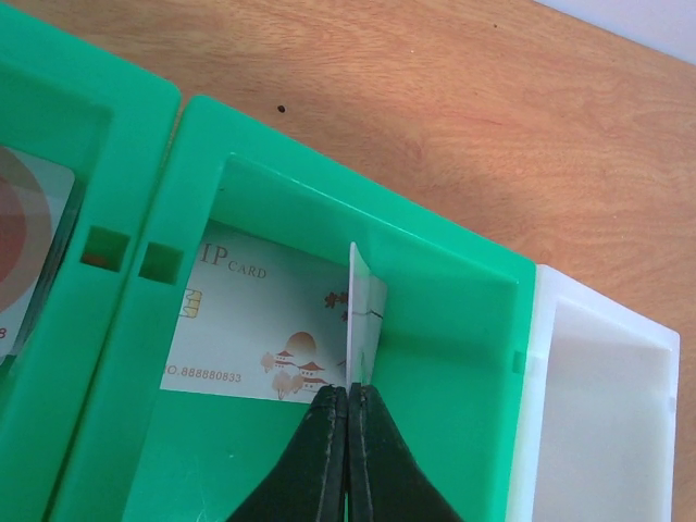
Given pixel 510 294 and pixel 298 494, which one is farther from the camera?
pixel 510 294

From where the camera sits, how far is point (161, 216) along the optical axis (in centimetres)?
8.0

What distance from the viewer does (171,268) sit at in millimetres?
81

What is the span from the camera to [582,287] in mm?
158

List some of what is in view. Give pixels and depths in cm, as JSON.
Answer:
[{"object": "tray", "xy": [197, 143], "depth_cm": 8.5}]

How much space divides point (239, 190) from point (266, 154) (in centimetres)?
2.0

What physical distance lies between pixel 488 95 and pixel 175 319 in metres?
0.243

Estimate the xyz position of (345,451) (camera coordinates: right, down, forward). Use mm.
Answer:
(0, 33, 72)

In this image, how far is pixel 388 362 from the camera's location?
0.175m

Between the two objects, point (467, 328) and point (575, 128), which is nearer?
point (467, 328)

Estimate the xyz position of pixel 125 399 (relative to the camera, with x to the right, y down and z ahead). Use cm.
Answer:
(-3.9, 2.5, 7.4)

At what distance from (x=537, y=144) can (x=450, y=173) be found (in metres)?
0.090

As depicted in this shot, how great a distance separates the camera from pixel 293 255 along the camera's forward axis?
0.513 feet

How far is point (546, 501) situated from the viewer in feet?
0.735

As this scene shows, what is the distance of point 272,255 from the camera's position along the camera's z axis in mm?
152

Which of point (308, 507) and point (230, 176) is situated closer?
point (308, 507)

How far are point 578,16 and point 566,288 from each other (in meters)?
0.278

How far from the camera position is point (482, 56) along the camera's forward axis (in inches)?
10.15
